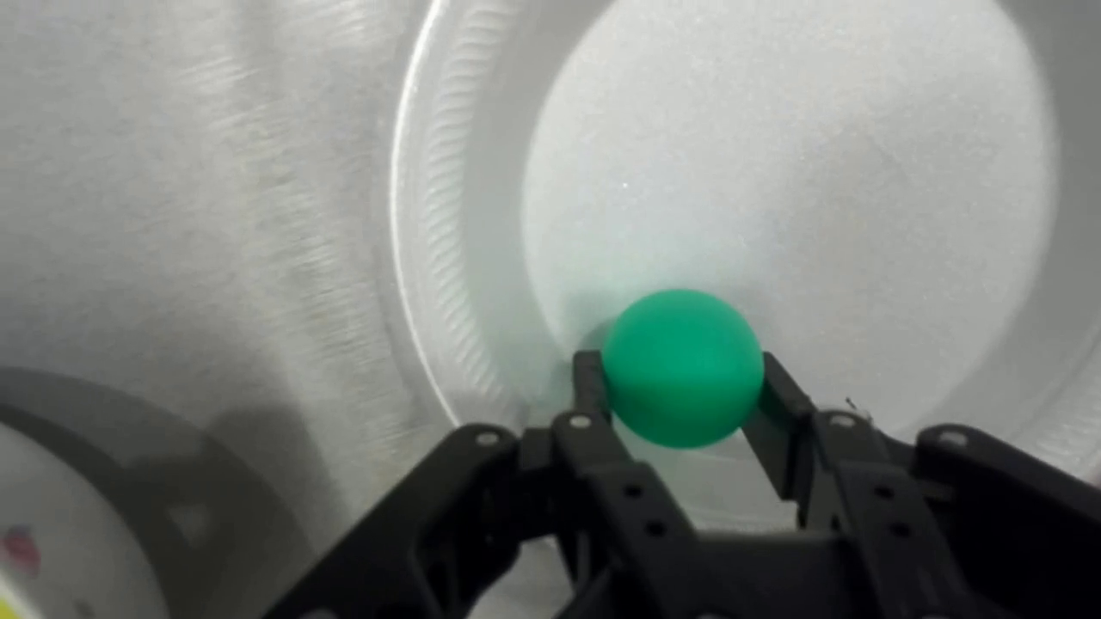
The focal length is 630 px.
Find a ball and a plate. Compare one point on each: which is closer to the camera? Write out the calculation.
Ball: pixel (682, 349), depth ≈ 14.5 cm
Plate: pixel (820, 160), depth ≈ 17.9 cm
Depths: 14.5 < 17.9
Answer: ball
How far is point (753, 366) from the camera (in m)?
0.149
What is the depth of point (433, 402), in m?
0.174
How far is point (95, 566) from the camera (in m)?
0.143
